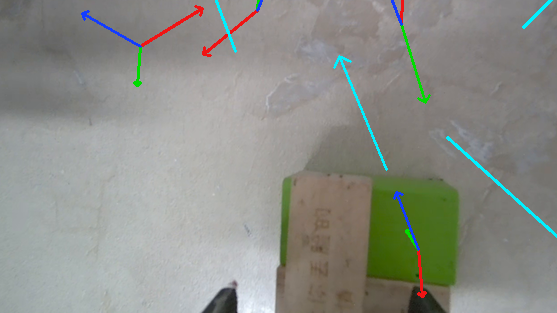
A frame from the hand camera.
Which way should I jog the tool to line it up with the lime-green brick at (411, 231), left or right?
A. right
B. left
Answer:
A. right
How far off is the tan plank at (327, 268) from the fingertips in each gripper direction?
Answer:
2 mm right, 12 mm up, 4 mm forward
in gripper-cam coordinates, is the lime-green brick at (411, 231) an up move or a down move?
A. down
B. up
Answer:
B. up
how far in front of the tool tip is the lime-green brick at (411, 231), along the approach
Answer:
15 mm
